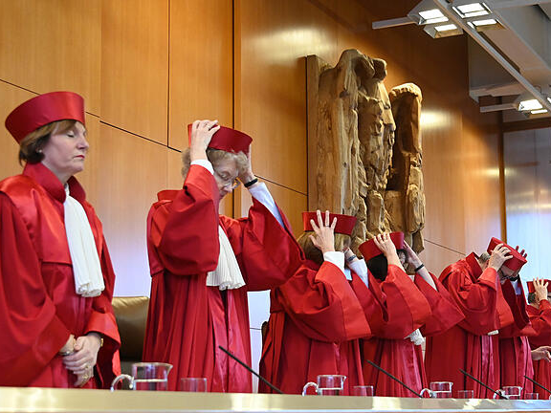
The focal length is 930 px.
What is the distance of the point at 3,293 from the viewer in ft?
8.33

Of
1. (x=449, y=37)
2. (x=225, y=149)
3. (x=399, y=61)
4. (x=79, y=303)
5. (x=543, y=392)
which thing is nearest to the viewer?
(x=79, y=303)

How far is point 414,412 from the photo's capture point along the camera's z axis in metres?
2.41

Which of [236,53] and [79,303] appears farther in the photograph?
[236,53]

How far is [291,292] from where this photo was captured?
409 centimetres

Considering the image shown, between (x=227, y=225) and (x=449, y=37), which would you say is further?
(x=449, y=37)

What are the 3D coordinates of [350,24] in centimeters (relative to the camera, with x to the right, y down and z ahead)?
(62, -150, 769)

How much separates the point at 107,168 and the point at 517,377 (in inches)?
136

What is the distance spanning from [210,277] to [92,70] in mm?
1548

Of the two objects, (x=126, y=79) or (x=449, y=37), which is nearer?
(x=126, y=79)

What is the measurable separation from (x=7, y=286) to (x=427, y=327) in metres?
3.14

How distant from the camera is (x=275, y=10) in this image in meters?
6.47

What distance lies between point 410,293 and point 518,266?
1.73m

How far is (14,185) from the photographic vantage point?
274 centimetres

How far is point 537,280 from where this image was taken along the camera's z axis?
26.2 ft

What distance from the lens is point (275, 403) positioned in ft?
6.11

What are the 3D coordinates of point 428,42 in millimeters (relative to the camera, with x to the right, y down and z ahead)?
(1553, -1670, 9469)

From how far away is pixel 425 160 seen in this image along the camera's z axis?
29.6 feet

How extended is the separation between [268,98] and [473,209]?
16.3 ft

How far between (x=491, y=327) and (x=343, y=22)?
2.95 meters

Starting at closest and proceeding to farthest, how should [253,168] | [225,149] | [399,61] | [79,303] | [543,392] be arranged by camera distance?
[79,303]
[225,149]
[253,168]
[543,392]
[399,61]

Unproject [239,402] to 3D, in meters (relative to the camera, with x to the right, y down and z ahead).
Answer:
(-0.07, 0.37, 1.78)

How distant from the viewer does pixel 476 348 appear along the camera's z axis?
5.98 meters
